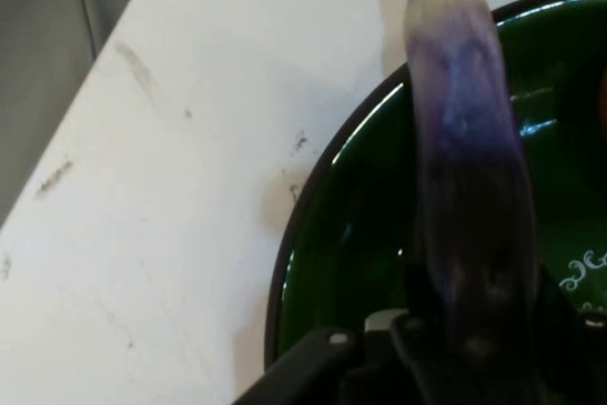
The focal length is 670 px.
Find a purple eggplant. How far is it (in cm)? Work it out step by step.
Pixel: (477, 215)
Edge pixels: (418, 166), (524, 158)
Size in the image = sqrt((524 - 418)**2 + (166 - 158)**2) = 106 px
Actual size ~ 2.6 cm
Distance from the camera = focal length * actual size / size in the image = 670 * 2.6 / 106 = 16.4 cm
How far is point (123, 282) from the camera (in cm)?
25.9
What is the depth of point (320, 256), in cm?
22.4
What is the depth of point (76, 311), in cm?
26.1
